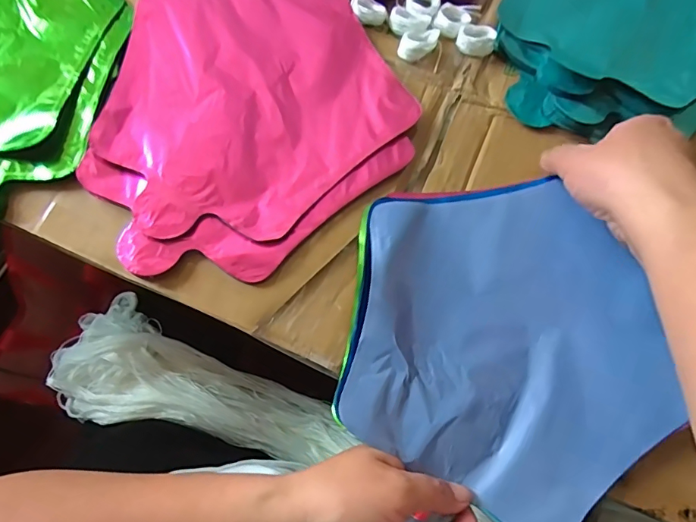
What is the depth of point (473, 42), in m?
0.382
